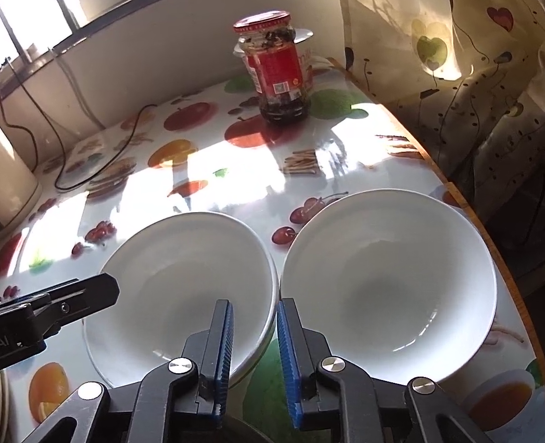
- Which of the spot at pixel (x=0, y=192) and the spot at pixel (x=323, y=190) is at the front, depth-wise?
= spot at pixel (x=323, y=190)
- The spot at pixel (x=0, y=192) to the spot at pixel (x=3, y=194), how far (centimetres)? Just the number.
= 0.8
- In the actual world, the spot at pixel (x=299, y=358) is how far from the spot at pixel (x=323, y=190) (centimetres)? Just the number.
= 19.8
- How much distance lies between the spot at pixel (x=475, y=256) and the spot at pixel (x=414, y=198), point to point (centimetres)? Just the number.
= 4.9
- What's the distance from my viewpoint to the spot at pixel (x=414, y=198) (centimetres)? Just the number.
= 15.7
